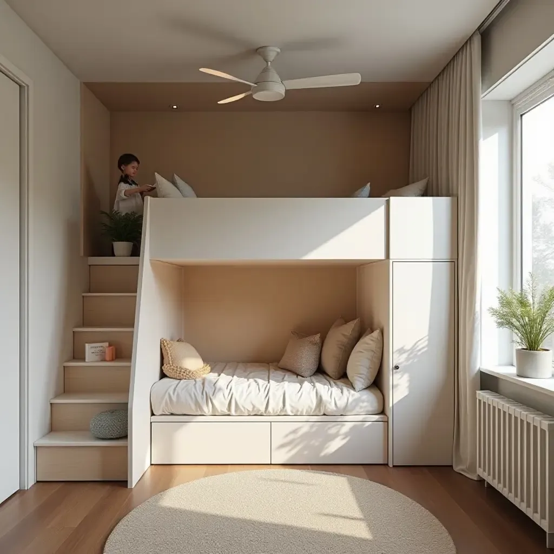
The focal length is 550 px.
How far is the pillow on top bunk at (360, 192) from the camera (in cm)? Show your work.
Edge pixels: (352, 196), (370, 183)
Real span: about 15.4 cm
Span in pixels = sqrt((370 - 352)^2 + (196 - 183)^2) = 22 px
Distance = focal length * real span / span in pixels = 550 * 15.4 / 22 = 385.0 cm
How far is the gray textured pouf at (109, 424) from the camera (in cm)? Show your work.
Edge pixels: (90, 424), (127, 424)
Real span: about 23.2 cm
Span in pixels = 127 - 90 = 37 px
Distance = focal length * real span / span in pixels = 550 * 23.2 / 37 = 344.9 cm
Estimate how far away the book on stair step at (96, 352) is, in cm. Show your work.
Edge pixels: (85, 345), (108, 345)
Real span: about 16.5 cm
Span in pixels = 108 - 85 = 23 px
Distance = focal length * real span / span in pixels = 550 * 16.5 / 23 = 394.6 cm
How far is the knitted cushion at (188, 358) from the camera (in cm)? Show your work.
Edge pixels: (162, 367), (210, 367)
Real span: about 34.9 cm
Span in pixels = 210 - 162 = 48 px
Distance = focal length * real span / span in pixels = 550 * 34.9 / 48 = 399.9 cm
